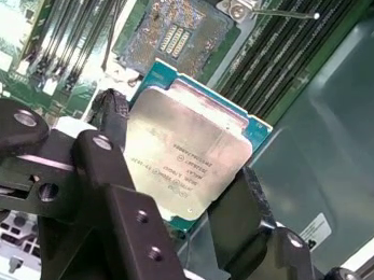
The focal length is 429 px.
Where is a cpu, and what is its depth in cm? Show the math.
Position in the image: (188, 153)
Opposite edges: (128, 116), (231, 179)
Apparent size = √((231 − 128)² + (179 − 116)²) = 121 px
Physical size ≈ 4.3 cm
Depth = focal length × physical size / apparent size = 429 × 4.3 / 121 = 15.2 cm
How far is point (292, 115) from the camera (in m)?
0.289
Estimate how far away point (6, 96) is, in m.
0.302
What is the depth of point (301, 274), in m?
0.103
